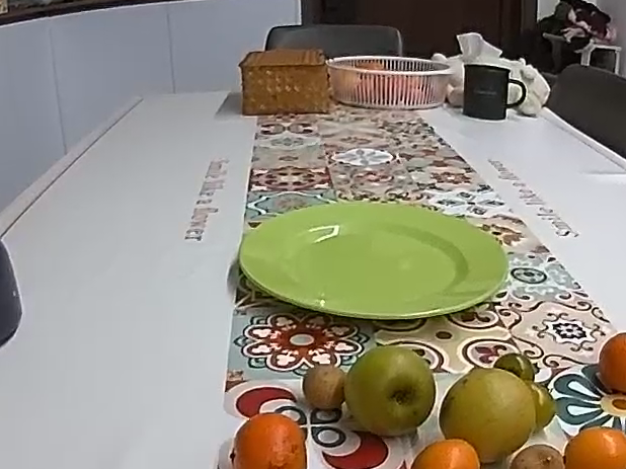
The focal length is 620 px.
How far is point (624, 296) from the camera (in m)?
0.457
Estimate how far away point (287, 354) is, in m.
0.409
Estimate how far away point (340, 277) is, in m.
0.490
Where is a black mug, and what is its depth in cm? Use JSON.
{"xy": [487, 84], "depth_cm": 100.5}
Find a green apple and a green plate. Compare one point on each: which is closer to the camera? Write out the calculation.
Green apple: at (391, 381), depth ≈ 31.2 cm
Green plate: at (351, 257), depth ≈ 52.2 cm
Depths: 31.2 < 52.2
Closer to the camera: green apple
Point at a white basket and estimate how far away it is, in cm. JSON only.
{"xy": [363, 79], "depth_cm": 108.9}
